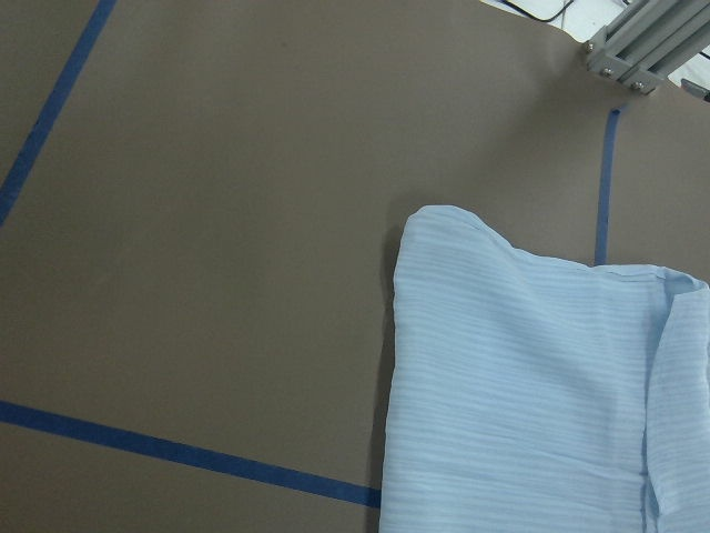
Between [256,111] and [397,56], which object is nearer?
[256,111]

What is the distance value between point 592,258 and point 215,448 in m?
0.300

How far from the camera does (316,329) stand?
32.2 cm

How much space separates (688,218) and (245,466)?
397 mm

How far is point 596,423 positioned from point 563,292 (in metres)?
0.093

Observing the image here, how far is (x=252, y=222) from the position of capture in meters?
0.329

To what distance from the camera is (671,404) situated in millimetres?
373

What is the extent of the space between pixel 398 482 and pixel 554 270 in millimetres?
188

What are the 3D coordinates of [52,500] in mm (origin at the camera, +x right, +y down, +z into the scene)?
(-154, 117, 261)

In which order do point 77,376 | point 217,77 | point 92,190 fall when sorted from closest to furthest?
point 77,376, point 92,190, point 217,77

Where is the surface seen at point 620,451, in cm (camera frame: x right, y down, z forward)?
(18.2, 12.4, 35.2)

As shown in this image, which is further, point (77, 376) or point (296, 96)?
point (296, 96)

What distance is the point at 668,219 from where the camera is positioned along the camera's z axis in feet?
1.388

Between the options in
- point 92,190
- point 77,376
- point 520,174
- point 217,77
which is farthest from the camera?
point 520,174

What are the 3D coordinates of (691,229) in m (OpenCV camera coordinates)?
(0.278, -0.033, 0.426)

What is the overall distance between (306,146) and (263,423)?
0.184 metres

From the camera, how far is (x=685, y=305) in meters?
0.392

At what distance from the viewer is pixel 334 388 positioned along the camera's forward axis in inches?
12.38

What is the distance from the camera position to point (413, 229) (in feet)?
1.127

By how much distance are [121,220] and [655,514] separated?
39.5 cm

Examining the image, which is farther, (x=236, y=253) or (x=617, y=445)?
(x=617, y=445)

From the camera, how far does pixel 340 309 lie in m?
0.329

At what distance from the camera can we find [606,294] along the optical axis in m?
0.384
